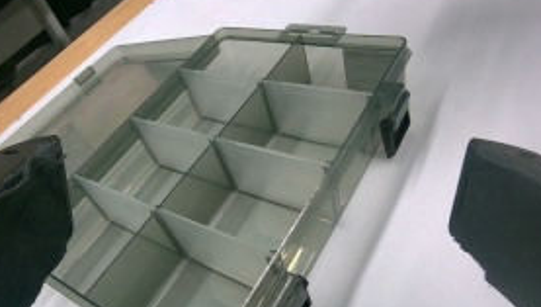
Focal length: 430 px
the point at (206, 108) observed depth	0.288 metres
closer to camera (the point at (344, 268) vs the point at (145, 28))	the point at (344, 268)
the point at (172, 294) distance from lens	0.201 metres
the point at (239, 266) camera distance	0.183 metres
the point at (145, 28) to the point at (344, 268) straight line	0.337 metres
